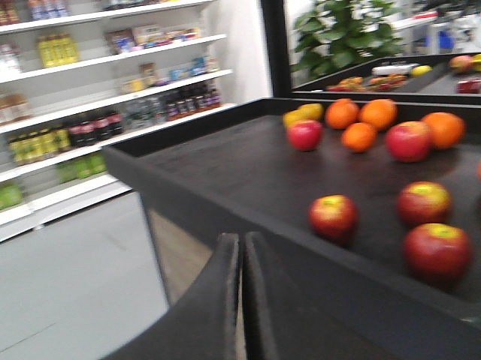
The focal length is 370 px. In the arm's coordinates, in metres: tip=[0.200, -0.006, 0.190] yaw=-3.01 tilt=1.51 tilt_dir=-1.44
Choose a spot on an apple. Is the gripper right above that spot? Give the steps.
Apple: at (438, 249)
Going straight down, the gripper lands: below the picture
Gap right in the picture: about 0.206 m
Gap up in the picture: about 0.252 m
Picture right, in the arm's axes = (cos(yaw), sin(yaw)) = (cos(-3.01), sin(-3.01)) = (-0.991, -0.131)
Picture up, in the arm's axes = (-sin(yaw), cos(yaw)) = (0.131, -0.991)
Move = gap right * picture right + gap up * picture up = 0.206 * (-0.991, -0.131) + 0.252 * (0.131, -0.991) = (-0.171, -0.277) m
New position = tip + move = (0.200, -0.006) + (-0.171, -0.277) = (0.029, -0.283) m
Length of the move = sqrt((-0.171)^2 + (-0.277)^2) = 0.326 m
Lined up (within 0.02 m)? 0.326 >= 0.02, so no
